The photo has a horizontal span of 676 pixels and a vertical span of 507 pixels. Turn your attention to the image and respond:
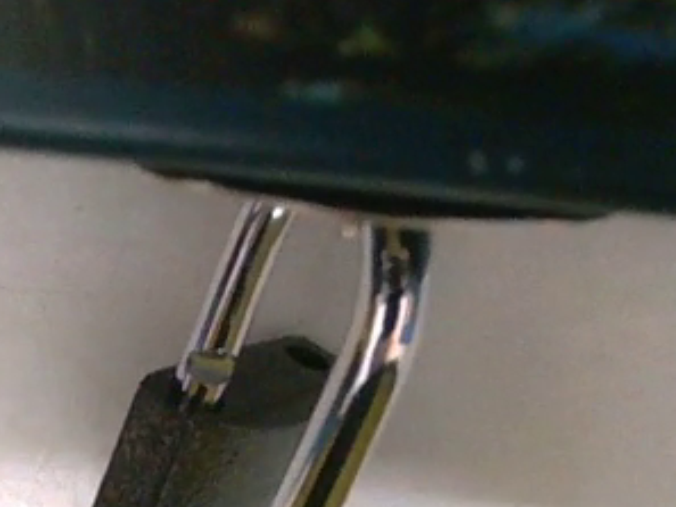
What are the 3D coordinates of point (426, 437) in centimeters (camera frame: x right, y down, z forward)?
(1.1, 2.3, 11.3)

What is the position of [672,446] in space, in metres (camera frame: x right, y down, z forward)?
(0.041, 0.024, 0.113)

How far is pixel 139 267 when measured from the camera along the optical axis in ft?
0.36

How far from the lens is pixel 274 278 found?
0.11 metres

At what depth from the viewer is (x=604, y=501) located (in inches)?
4.49

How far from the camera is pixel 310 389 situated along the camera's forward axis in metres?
0.11

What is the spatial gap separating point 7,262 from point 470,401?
0.06 meters

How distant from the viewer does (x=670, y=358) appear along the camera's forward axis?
0.11 metres

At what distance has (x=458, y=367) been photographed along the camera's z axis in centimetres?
11.1

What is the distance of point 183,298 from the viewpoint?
0.360 feet

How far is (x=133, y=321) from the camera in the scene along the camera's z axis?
0.11m

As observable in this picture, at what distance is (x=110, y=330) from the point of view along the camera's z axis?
11.1 centimetres

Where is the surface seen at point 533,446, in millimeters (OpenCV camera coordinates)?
(24, 24, 113)
